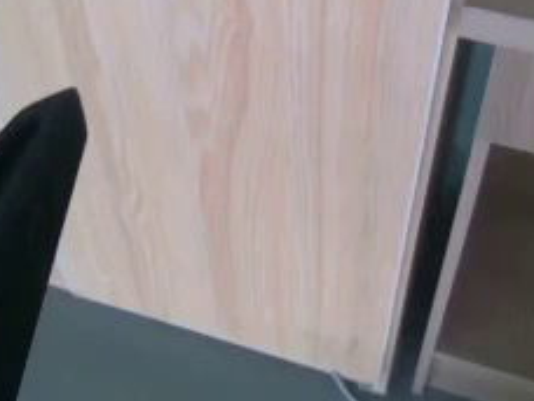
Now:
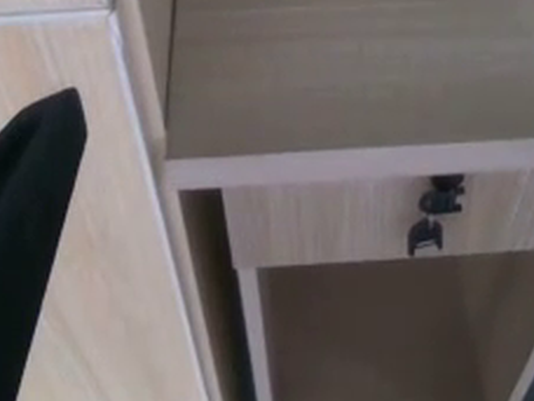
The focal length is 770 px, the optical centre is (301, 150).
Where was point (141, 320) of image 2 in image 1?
[381, 159]
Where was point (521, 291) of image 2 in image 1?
out of view
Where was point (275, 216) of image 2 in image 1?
[529, 93]
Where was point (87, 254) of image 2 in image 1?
[365, 79]
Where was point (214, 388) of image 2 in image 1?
[410, 257]
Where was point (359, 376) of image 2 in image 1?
[526, 323]
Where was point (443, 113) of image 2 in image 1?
out of view
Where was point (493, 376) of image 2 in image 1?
out of view
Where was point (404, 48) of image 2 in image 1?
out of view
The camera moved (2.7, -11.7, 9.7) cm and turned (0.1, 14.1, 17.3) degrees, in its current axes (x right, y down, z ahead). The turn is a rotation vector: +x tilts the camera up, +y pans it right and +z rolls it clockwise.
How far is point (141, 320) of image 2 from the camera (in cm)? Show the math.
Same point in image 1: (381, 159)
Lens distortion: small
With the camera's turn undone = (381, 159) rotated by (-0.1, -14.1, -17.3) degrees = (193, 165)
Parallax in y = 165 - 320 = -155 px
Pixels from centre = 165 - 150 = 15 px
Depth = (focal length * move down - pixels from centre * move ahead) / parallax = (770 * (-11.7) - 15 * 9.7) / (-155) = (-9009 - 145.5) / (-155) = -9154.5 / (-155) = 59.1 cm
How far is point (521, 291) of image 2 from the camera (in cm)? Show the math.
Same point in image 1: out of view, so can't triangulate
Estimated depth: about 79.9 cm
